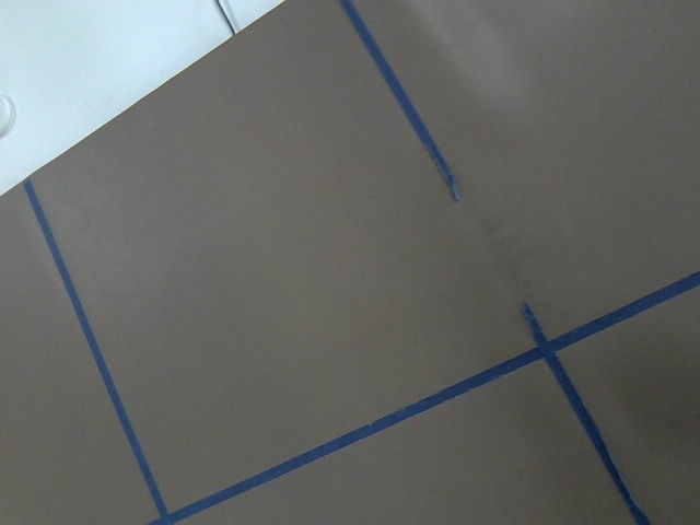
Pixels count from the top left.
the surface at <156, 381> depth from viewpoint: 52.6 centimeters
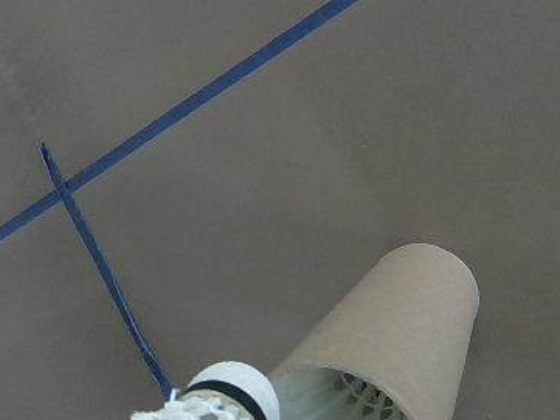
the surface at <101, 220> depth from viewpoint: 53.4 centimeters
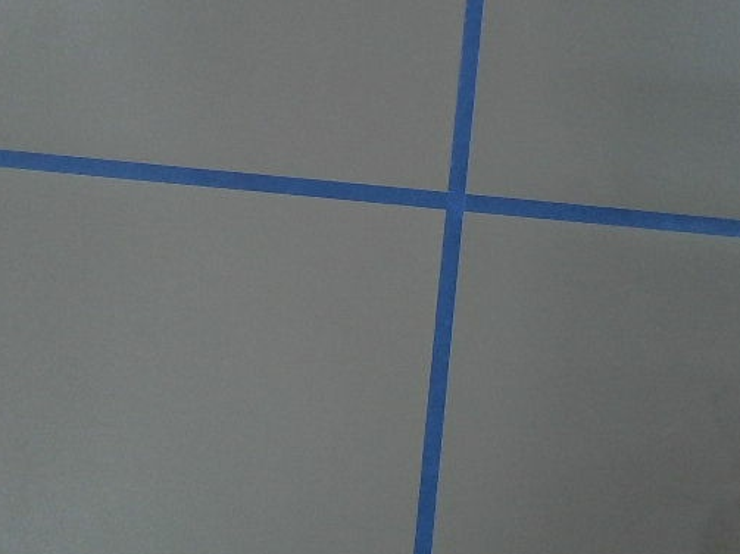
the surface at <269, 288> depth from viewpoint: 39.6 centimeters
